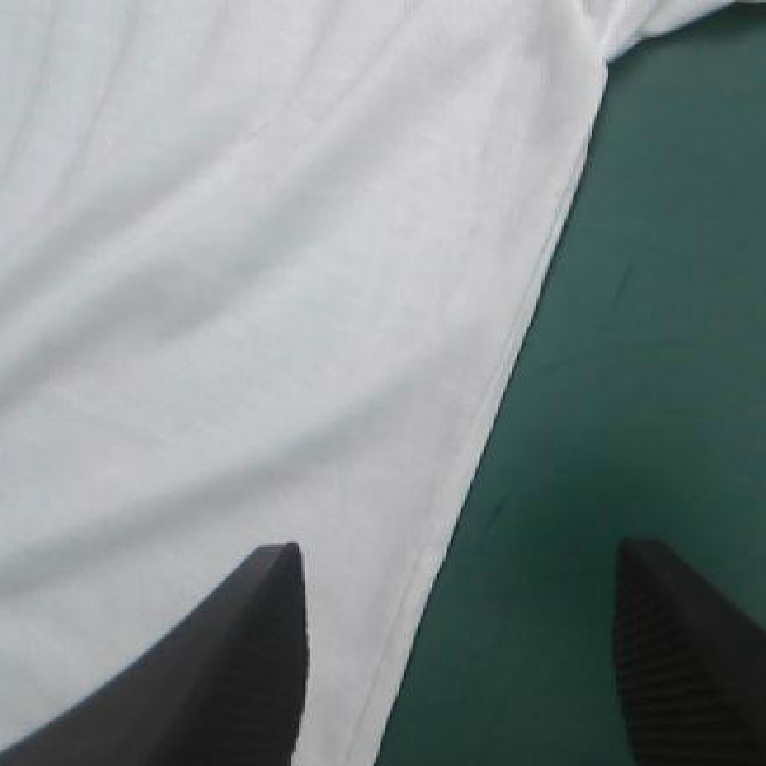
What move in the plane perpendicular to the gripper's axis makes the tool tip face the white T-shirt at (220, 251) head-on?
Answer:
Translate 8.0 cm to the left and 0.7 cm up.
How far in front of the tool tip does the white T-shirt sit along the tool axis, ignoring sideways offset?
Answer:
19.8 cm or so.
